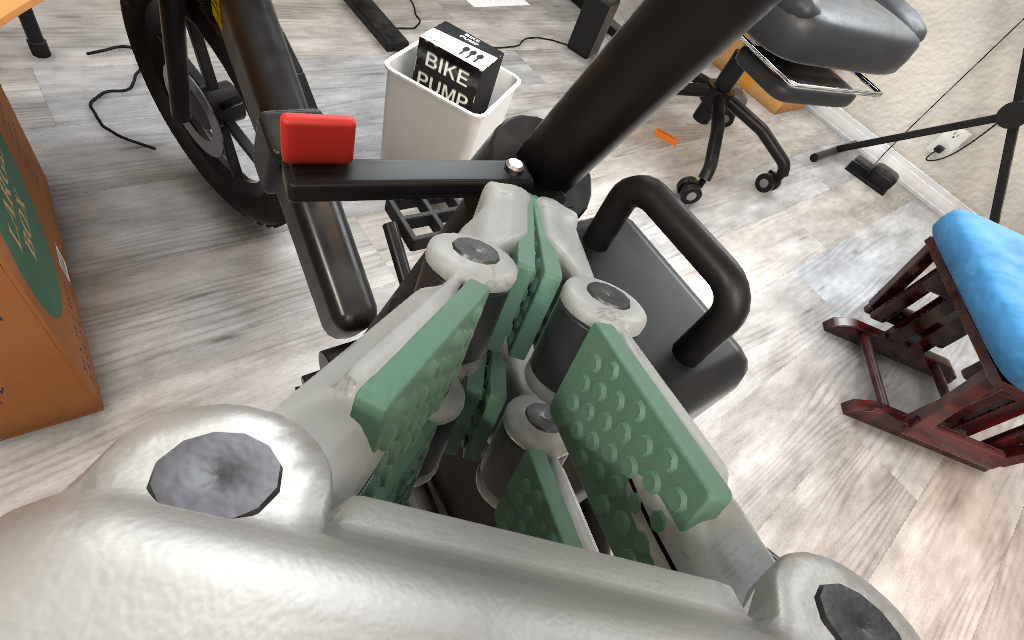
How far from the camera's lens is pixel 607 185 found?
4.507 ft

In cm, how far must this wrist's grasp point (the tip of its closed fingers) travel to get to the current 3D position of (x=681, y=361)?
9.2

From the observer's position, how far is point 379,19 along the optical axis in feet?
4.751

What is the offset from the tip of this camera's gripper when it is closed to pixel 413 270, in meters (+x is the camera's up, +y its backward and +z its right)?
(0.029, -0.208, -0.062)

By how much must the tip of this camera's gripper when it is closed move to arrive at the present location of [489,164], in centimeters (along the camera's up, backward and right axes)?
(5.8, -7.5, -0.6)

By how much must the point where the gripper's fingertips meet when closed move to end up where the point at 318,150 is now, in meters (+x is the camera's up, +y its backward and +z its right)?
(0.052, -0.039, -0.061)

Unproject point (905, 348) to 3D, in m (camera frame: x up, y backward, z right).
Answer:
(-0.071, -1.276, 0.985)

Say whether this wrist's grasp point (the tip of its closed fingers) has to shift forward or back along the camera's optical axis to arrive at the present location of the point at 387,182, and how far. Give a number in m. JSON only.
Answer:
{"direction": "forward", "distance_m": 0.051}

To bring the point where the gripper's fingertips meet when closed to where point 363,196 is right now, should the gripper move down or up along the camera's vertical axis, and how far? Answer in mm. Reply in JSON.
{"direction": "up", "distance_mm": 40}

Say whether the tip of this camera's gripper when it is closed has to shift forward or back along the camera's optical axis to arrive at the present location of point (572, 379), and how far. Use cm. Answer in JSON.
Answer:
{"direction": "back", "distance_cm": 4.3}

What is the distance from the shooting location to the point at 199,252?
86.4cm

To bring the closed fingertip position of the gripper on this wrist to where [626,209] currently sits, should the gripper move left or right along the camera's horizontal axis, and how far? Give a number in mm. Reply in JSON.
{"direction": "right", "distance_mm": 47}

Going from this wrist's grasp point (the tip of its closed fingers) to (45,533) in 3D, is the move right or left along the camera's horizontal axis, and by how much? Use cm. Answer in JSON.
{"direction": "left", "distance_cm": 2.2}

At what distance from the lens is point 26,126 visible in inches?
35.53

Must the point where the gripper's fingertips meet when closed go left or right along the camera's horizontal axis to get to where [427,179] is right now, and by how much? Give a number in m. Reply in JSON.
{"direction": "left", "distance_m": 0.028}

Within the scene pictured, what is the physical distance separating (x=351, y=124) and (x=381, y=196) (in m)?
0.026

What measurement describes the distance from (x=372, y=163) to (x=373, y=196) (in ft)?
0.040

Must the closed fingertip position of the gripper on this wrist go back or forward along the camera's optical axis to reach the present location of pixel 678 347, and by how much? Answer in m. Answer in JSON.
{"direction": "forward", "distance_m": 0.061}

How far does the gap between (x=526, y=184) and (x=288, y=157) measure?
0.089 m

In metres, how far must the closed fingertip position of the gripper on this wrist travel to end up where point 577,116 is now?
0.098
